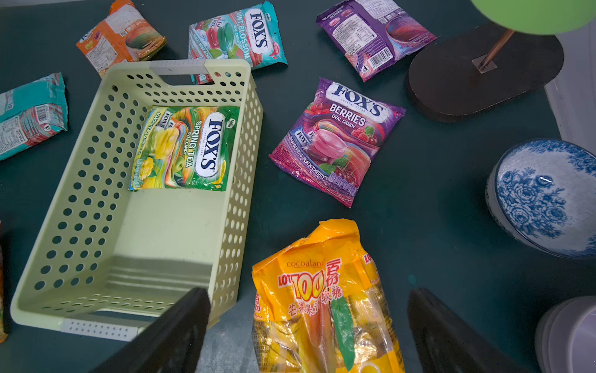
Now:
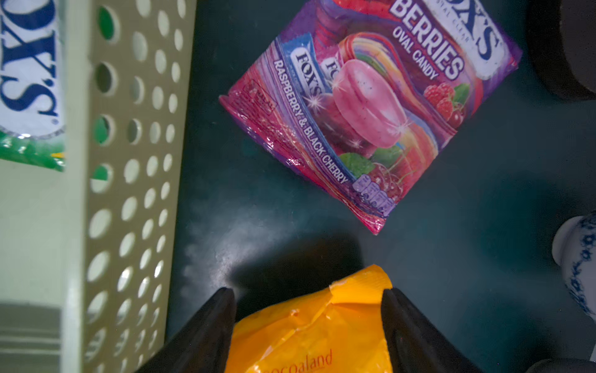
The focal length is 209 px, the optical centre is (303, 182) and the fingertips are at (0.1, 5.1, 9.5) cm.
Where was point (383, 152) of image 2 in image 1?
[338, 160]
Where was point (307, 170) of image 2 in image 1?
[306, 176]
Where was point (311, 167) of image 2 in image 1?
[307, 174]
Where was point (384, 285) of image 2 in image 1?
[351, 224]
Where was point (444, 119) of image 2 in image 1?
[365, 141]
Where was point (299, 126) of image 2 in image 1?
[300, 157]
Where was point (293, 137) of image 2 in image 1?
[298, 163]
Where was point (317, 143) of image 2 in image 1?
[308, 163]
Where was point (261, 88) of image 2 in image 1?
[284, 147]
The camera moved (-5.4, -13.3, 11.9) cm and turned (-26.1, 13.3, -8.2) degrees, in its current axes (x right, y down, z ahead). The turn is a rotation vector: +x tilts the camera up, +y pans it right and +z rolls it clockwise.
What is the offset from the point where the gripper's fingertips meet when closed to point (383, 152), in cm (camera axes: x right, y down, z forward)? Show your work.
In image 1: (338, 160)
Lens distortion: small
Without the rotation = (338, 160) rotated by (26.1, -13.3, 8.2) degrees = (301, 55)
Disparity in y = 55 - 152 = -97 px
Pixels from centre = 55 - 182 = -127 px
Depth = (focal length * move down - pixels from centre * move ahead) / disparity = (209 * (-13.3) - (-127) * 11.9) / (-97) = (-2779.7 - (-1511.3)) / (-97) = -1268.4 / (-97) = 13.1 cm
Right of the camera: about 5.0 cm
Down from the camera: about -1.7 cm
Offset = (right, down, depth) - fingertips = (5.0, -1.7, 13.1) - (0.1, 5.1, 9.5) = (4.9, -6.8, 3.6) cm
If I closed now, would that point be between the fingertips? no
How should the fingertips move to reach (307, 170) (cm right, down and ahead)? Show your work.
In image 1: (306, 176)
Lens distortion: small
Without the rotation = (306, 176) rotated by (26.1, -13.3, 8.2) degrees = (262, 67)
Disparity in y = 67 - 170 = -103 px
Pixels from centre = 67 - 182 = -115 px
Depth = (focal length * move down - pixels from centre * move ahead) / disparity = (209 * (-13.3) - (-115) * 11.9) / (-103) = (-2779.7 - (-1368.5)) / (-103) = -1411.2 / (-103) = 13.7 cm
Right of the camera = (x - centre x) * depth / focal length = (307 - 303) * 13.7 / 209 = 0.3 cm
Down from the camera = (y - centre y) * depth / focal length = (170 - 182) * 13.7 / 209 = -0.8 cm
Offset = (right, down, depth) - fingertips = (0.3, -0.8, 13.7) - (0.1, 5.1, 9.5) = (0.2, -5.9, 4.2) cm
If I closed now, would that point be between the fingertips? no
